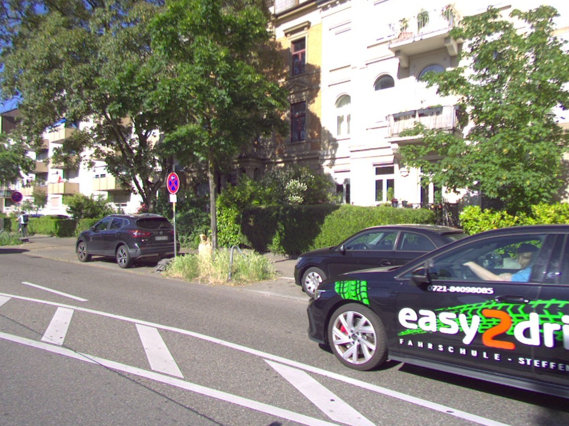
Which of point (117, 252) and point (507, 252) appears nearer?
point (507, 252)

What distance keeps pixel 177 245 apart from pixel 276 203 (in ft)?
19.7

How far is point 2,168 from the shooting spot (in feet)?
75.5

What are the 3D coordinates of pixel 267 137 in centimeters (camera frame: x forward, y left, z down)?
(1158, 49, -206)

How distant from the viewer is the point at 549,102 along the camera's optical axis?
11280 mm

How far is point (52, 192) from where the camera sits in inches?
1684

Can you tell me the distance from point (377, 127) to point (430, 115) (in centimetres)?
301

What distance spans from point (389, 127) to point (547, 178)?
8513 millimetres

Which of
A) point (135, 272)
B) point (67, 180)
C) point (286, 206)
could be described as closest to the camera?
point (135, 272)

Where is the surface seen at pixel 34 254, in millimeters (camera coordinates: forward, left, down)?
(17604, 10763, 1737)

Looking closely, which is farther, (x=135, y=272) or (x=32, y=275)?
(x=135, y=272)

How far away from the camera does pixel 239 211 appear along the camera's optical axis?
16.3 metres

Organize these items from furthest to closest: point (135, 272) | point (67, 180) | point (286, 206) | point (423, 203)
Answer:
point (67, 180)
point (423, 203)
point (286, 206)
point (135, 272)

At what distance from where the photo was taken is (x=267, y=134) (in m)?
11.3

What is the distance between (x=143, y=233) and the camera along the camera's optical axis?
12.2 meters

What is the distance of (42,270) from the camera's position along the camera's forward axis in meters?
11.9

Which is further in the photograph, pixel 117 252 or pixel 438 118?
pixel 438 118

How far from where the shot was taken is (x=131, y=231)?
1222 centimetres

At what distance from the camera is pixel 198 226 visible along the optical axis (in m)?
17.7

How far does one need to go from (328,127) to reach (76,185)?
31.4 metres

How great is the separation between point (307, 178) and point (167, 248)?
7948 mm

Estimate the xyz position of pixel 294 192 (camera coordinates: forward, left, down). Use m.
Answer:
(18.38, -0.43, -0.91)

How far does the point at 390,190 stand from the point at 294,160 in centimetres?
671
